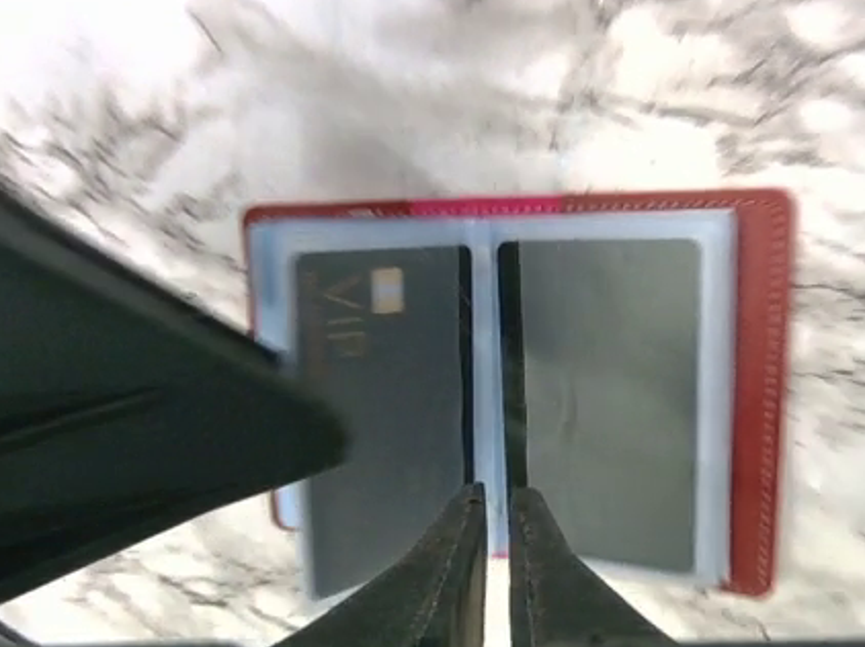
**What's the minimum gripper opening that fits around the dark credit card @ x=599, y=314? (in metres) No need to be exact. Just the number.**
0.05

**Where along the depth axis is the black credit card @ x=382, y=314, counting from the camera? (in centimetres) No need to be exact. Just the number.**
22

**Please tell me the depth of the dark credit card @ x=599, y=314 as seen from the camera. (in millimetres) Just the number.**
213

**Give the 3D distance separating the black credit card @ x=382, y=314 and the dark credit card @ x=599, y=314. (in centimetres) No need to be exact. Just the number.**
6

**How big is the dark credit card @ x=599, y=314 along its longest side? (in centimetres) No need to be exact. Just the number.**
9

